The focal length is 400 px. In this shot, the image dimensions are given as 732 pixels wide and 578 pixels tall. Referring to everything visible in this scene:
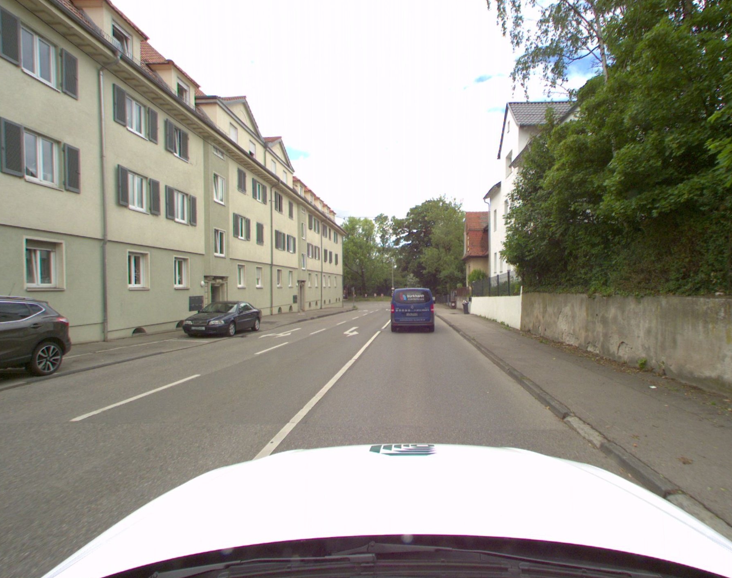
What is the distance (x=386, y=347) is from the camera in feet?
38.5

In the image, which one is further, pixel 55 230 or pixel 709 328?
pixel 55 230

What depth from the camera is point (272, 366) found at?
9.05 m

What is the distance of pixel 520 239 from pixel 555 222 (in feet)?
4.48

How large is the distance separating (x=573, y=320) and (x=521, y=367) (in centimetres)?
384

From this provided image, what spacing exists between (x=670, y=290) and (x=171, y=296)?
17950mm

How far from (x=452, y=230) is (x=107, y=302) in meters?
41.9

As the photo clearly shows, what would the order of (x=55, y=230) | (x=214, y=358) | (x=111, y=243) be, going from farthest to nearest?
(x=111, y=243)
(x=55, y=230)
(x=214, y=358)

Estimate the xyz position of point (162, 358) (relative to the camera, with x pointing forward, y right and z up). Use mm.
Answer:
(11090, -5410, -1855)

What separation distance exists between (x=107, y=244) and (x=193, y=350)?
17.4 ft

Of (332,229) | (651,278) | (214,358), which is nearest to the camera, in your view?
(651,278)

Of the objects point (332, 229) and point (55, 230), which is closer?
point (55, 230)

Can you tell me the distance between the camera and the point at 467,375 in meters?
7.64

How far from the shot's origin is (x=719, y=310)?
17.4 feet

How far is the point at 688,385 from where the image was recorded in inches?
228

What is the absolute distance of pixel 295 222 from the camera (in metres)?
36.1

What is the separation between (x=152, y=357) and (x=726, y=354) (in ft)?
40.9

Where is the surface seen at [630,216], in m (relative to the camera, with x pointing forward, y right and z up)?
(6.84, 4.82, 1.30)

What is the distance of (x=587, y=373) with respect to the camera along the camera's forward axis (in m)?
6.99

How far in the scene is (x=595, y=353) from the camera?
8.97 m

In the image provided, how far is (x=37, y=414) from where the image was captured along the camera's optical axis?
5.85 m

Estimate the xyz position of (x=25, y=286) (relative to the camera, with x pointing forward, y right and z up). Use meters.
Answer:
(11.61, -9.20, 0.06)

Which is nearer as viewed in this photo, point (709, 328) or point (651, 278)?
point (709, 328)
